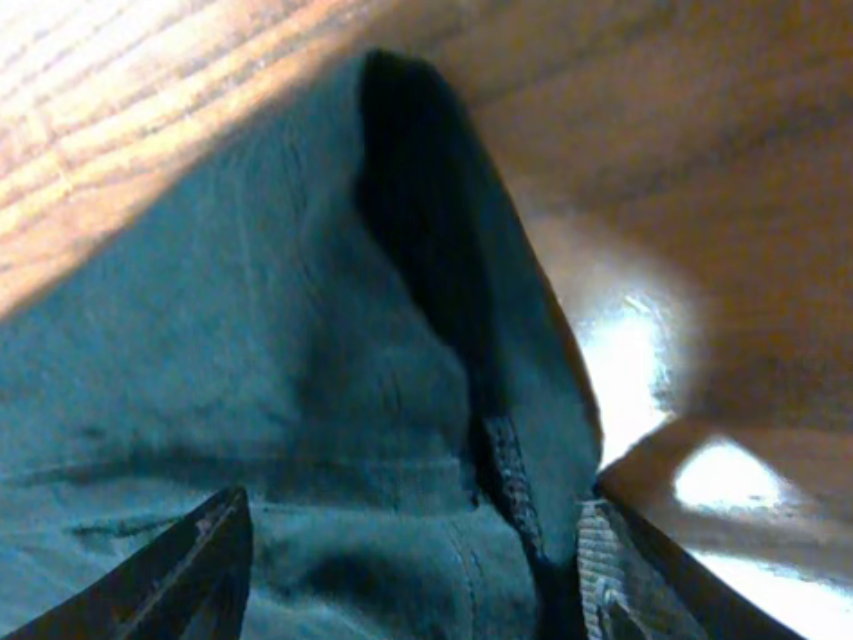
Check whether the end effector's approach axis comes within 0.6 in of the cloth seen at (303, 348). no
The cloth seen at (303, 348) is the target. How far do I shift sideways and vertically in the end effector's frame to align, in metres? It's 0.02 m left and 0.02 m up in the gripper's frame.
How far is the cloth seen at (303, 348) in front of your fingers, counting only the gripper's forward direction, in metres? 0.02 m along the approach axis.
